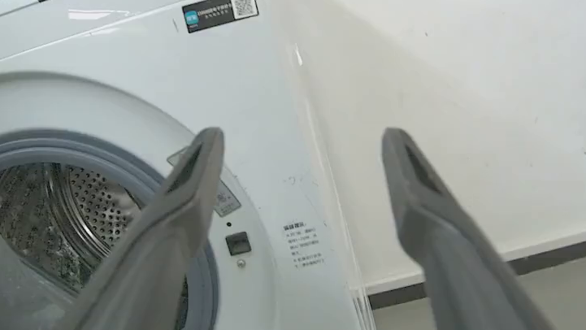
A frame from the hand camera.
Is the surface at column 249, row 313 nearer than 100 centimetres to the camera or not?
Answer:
yes
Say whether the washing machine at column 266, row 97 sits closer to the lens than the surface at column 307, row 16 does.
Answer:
yes
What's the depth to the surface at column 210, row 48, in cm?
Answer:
The depth is 35.3 centimetres.
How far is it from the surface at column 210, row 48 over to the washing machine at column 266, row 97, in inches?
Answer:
The distance is about 2.7 inches.
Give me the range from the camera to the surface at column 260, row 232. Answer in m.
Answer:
Its depth is about 0.416 metres.
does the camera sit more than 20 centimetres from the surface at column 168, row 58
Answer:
yes
